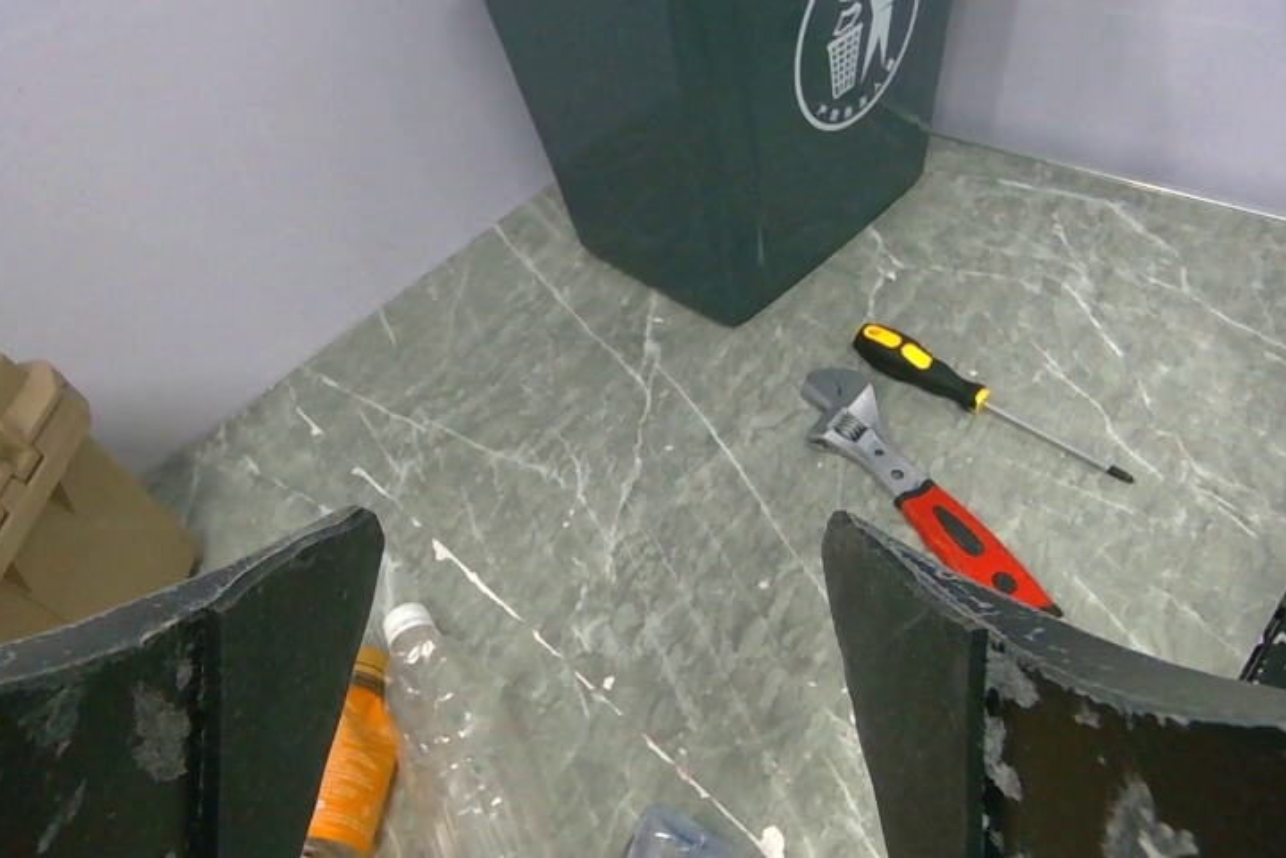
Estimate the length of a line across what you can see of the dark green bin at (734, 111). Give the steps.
Real span ≈ 31.9 cm
Edge pixels: (551, 162), (922, 162)
Apparent span = 922 - 551 = 371 px
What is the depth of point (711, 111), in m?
0.466
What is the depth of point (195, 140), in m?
0.584
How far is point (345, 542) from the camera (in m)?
0.130
